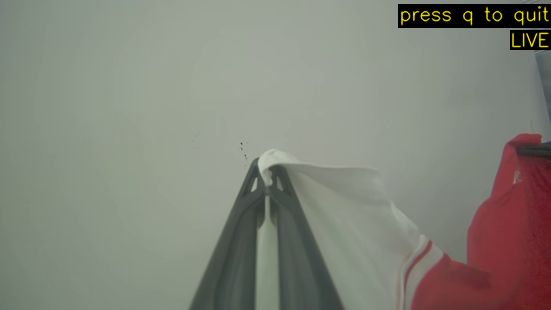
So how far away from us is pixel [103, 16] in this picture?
40.4 centimeters or so.
